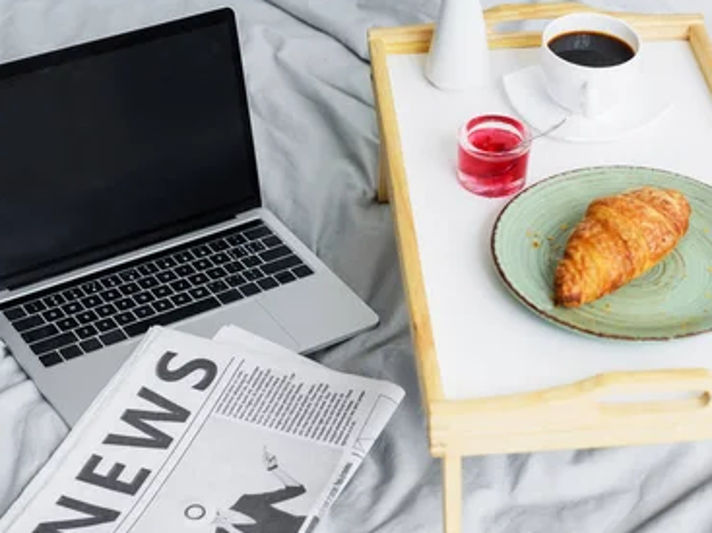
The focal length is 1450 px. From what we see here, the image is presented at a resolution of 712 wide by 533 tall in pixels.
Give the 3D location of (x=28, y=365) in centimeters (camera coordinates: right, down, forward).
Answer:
(-30, 9, 137)

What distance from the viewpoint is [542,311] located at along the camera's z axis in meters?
1.09

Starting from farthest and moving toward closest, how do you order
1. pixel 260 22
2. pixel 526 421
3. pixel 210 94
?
pixel 260 22 → pixel 210 94 → pixel 526 421

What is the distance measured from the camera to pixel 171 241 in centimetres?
149

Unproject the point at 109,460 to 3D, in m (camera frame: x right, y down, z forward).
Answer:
(-0.21, 0.17, 1.28)

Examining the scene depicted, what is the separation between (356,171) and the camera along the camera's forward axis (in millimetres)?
1604

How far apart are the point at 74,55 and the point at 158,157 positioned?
0.14 m

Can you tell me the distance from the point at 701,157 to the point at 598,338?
0.28m

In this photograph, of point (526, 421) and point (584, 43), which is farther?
point (584, 43)

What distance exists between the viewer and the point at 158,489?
1256mm

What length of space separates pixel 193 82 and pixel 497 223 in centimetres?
41

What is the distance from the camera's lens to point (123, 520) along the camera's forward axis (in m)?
1.23

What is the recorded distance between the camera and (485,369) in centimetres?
106

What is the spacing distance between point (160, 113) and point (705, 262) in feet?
1.88

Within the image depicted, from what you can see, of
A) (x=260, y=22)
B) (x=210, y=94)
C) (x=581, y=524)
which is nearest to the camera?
(x=581, y=524)

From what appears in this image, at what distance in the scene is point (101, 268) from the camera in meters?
1.46

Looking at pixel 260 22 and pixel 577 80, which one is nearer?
pixel 577 80

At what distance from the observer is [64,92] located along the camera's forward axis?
138 cm

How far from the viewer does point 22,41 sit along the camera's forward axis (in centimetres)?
180

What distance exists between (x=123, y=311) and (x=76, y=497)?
23 cm

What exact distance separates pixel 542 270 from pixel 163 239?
0.49 m

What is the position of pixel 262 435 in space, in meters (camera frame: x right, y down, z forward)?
(-0.08, 0.15, 1.30)
